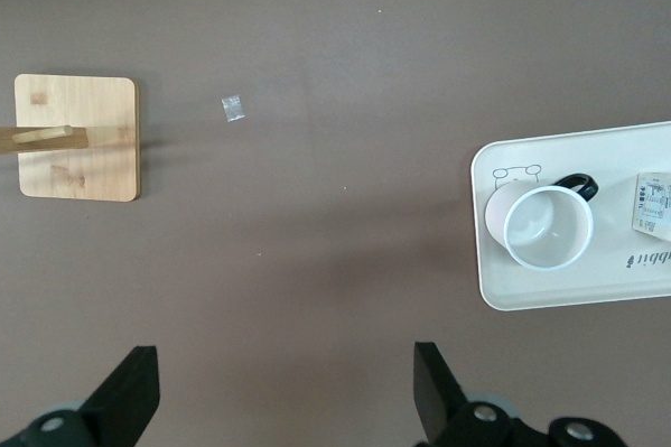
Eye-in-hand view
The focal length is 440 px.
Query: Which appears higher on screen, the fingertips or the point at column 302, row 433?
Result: the fingertips
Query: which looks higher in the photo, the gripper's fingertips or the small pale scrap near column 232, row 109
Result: the small pale scrap near column 232, row 109
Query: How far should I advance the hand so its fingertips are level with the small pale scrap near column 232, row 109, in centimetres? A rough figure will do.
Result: 40 cm
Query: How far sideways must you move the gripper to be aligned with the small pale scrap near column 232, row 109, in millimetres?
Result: left 97 mm
